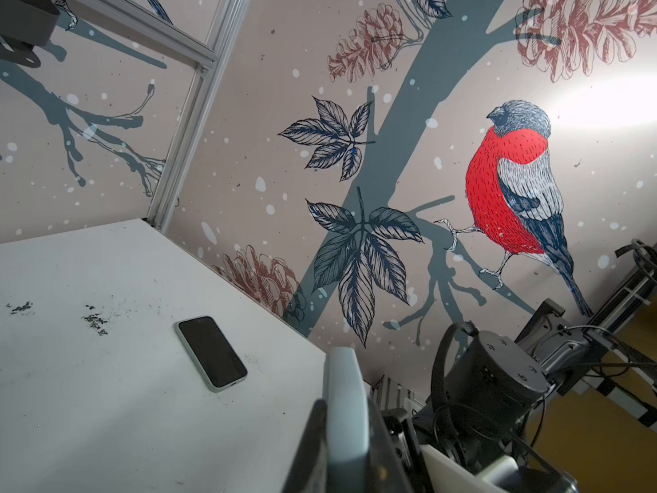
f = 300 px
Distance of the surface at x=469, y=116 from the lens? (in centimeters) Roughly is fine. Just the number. 58
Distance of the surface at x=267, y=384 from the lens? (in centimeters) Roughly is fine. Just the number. 57
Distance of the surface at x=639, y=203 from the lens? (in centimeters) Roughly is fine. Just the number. 55
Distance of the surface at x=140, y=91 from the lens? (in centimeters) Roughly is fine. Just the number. 62
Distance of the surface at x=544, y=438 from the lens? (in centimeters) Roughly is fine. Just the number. 74
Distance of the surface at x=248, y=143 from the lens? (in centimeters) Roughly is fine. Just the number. 73
